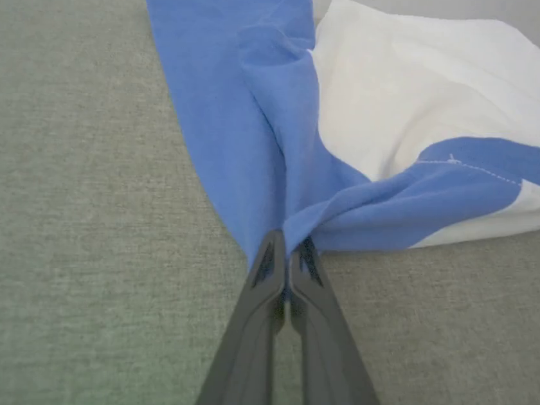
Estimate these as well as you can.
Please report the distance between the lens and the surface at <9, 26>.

21.4 cm

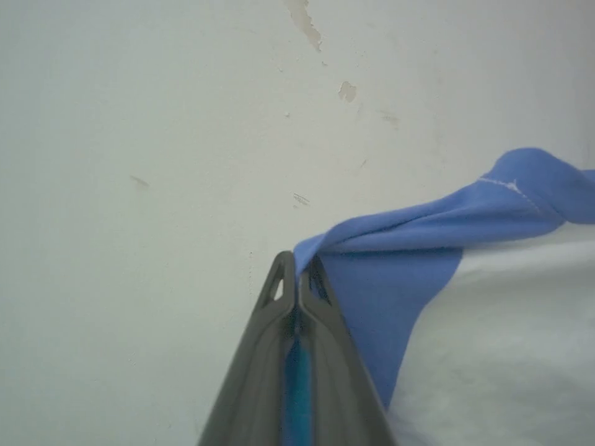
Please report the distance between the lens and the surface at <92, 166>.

21.3 cm

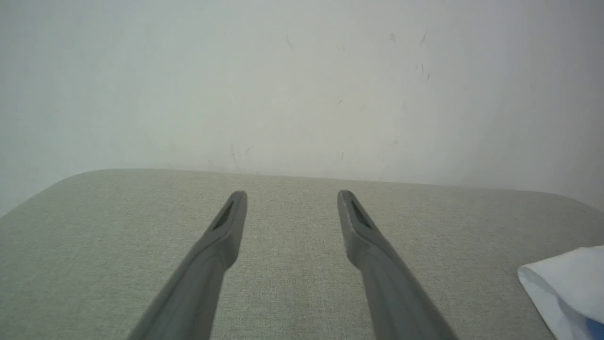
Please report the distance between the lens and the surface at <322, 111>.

54.9 cm

